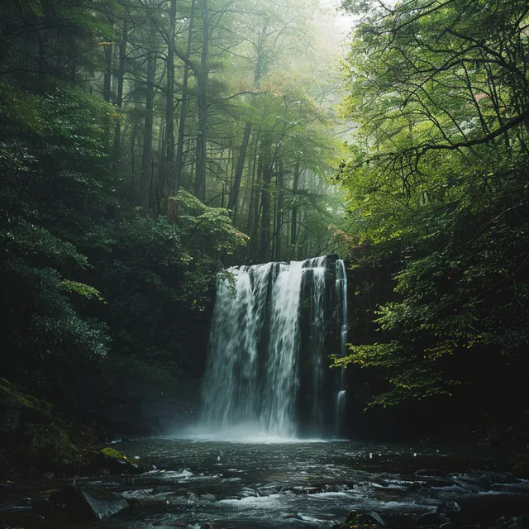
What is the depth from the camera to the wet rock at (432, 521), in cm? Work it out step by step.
Edges: (417, 521), (448, 521)
Physical size parallel to the image plane ~ 31.2 cm
Size in the image = 448 - 417 = 31 px
Focal length ~ 450 px
Distance = focal length * physical size / size in the image = 450 * 31.2 / 31 = 452.9 cm
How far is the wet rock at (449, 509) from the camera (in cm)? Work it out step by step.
Edges: (435, 511), (460, 506)
Physical size parallel to the image plane ~ 27.9 cm
Size in the image = sqrt((460 - 435)**2 + (511 - 506)**2) = 25 px
Distance = focal length * physical size / size in the image = 450 * 27.9 / 25 = 502.2 cm
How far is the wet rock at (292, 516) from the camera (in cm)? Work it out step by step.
Edges: (282, 515), (302, 517)
Physical size parallel to the image plane ~ 21.1 cm
Size in the image = sqrt((302 - 282)**2 + (517 - 515)**2) = 20 px
Distance = focal length * physical size / size in the image = 450 * 21.1 / 20 = 474.8 cm
